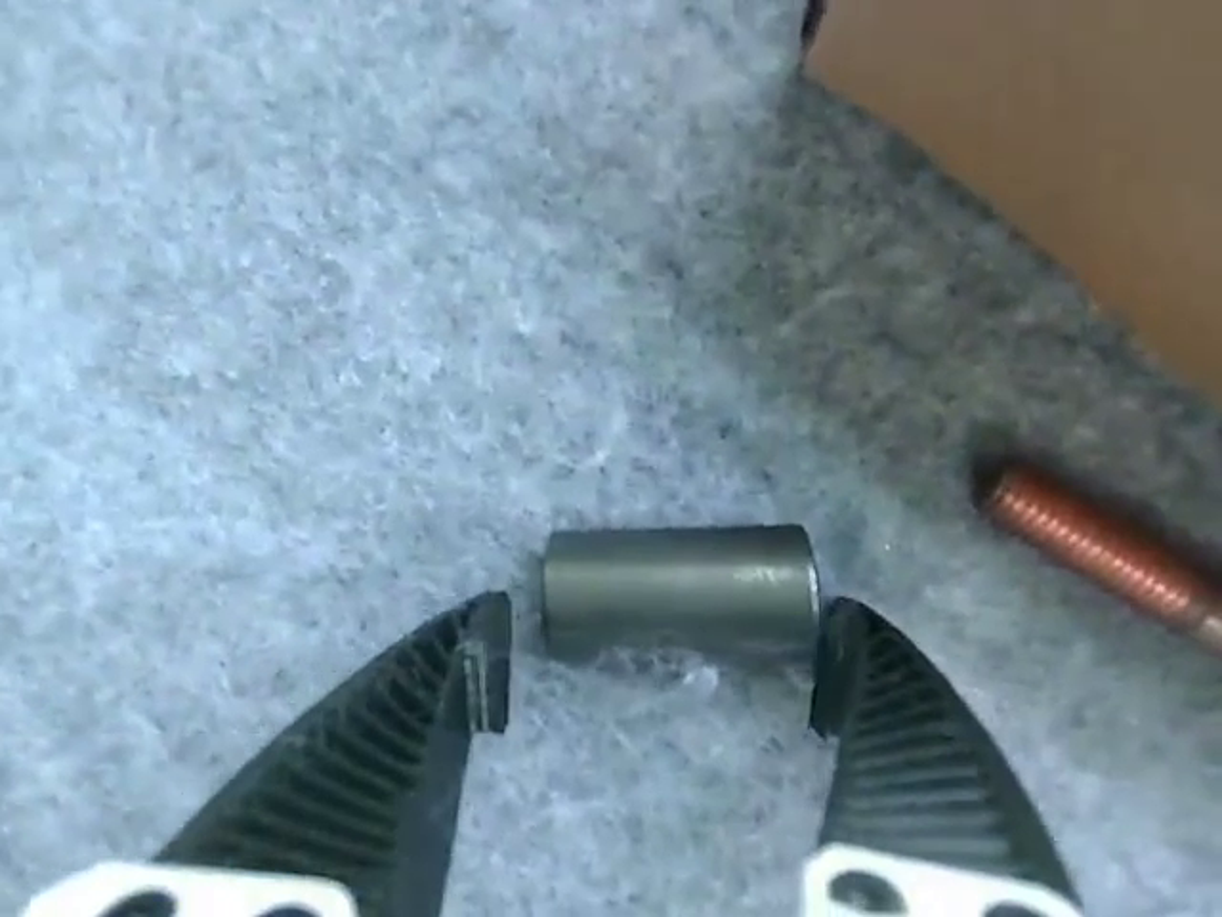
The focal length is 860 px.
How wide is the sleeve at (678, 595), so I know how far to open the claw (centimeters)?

Roughly 1.5 centimeters

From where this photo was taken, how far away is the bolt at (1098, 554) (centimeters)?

Roughly 10.7 centimeters

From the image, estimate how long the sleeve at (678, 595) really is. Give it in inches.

Roughly 1.4 inches

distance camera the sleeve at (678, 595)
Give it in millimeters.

Roughly 111 millimeters

